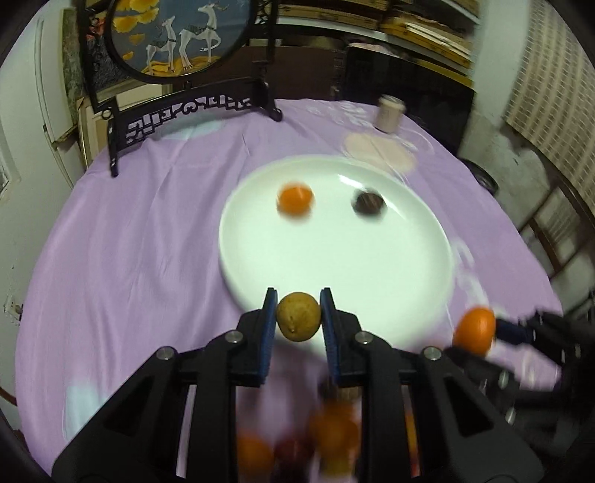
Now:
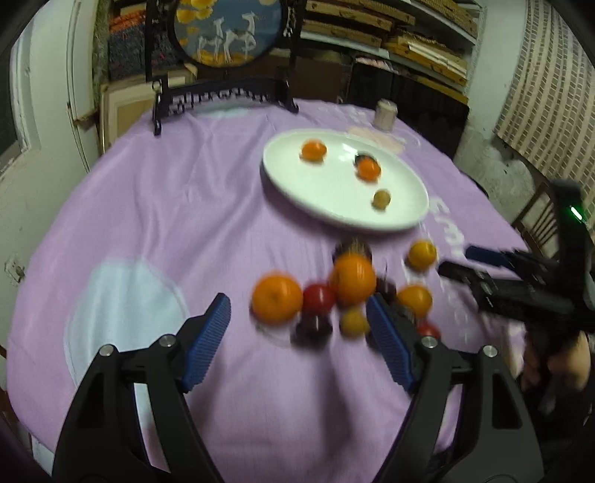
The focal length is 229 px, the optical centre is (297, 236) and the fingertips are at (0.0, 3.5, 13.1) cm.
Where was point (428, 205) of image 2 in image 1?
[451, 269]
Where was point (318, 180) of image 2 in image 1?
[304, 249]
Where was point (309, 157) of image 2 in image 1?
[291, 208]
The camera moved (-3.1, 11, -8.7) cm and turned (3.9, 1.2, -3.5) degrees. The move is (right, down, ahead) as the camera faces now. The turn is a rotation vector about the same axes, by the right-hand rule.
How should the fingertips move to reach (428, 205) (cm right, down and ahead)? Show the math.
Same point in image 1: (451, 269)
Lens distortion: too large to triangulate
Depth by eye ~ 28.6 cm
Right of the camera ~ 18.6 cm
Down from the camera ~ -4.4 cm
Offset = (right, down, depth) - fingertips = (18.6, -4.4, 28.6) - (0.0, 3.5, 13.1) = (18.6, -7.9, 15.5) cm
Between the fingers? no
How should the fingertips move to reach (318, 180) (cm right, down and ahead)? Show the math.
Same point in image 1: (304, 249)
Lens distortion: small
Corrected for the turn = (304, 249) rotated by (-3.9, -1.2, 3.5) degrees = (298, 265)
Disparity in y = 265 - 180 = 85 px
Pixels from centre = 265 - 236 = 29 px
Depth = (focal length * move down - pixels from centre * move ahead) / disparity = (229 * 11 - 29 * (-8.7)) / 85 = (2519 - (-252.3)) / 85 = 2771.3 / 85 = 32.6 cm
Right of the camera ~ 3.1 cm
Down from the camera ~ -8.1 cm
Offset = (right, down, depth) - fingertips = (3.1, -8.1, 32.6) - (0.0, 3.5, 13.1) = (3.1, -11.6, 19.5) cm
Between the fingers? no
